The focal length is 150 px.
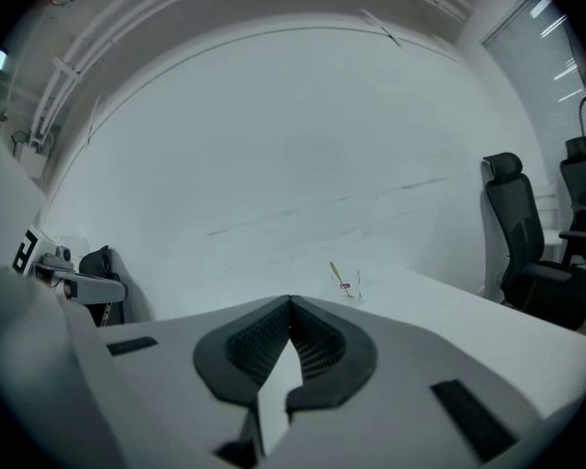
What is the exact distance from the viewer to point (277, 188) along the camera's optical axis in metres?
0.484

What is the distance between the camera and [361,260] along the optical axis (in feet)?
1.608

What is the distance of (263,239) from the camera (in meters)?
0.496

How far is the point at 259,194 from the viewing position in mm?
487

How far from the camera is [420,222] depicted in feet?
1.559

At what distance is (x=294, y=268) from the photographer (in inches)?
19.61

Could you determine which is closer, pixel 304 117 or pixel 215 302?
pixel 304 117

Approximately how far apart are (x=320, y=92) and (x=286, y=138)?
0.267 m

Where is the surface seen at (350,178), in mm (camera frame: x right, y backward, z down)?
(198, -474, -190)

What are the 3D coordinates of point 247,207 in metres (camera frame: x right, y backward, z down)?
(-0.155, -0.490, -0.090)

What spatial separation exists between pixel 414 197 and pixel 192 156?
0.881 m

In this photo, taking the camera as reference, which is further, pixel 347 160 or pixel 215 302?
pixel 215 302

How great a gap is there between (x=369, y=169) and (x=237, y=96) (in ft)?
2.000

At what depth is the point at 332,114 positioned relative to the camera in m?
0.459

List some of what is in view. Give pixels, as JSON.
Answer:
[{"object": "spoon", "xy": [335, 272]}]

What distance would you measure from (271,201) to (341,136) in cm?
35.1

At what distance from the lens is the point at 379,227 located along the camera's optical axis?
482 millimetres
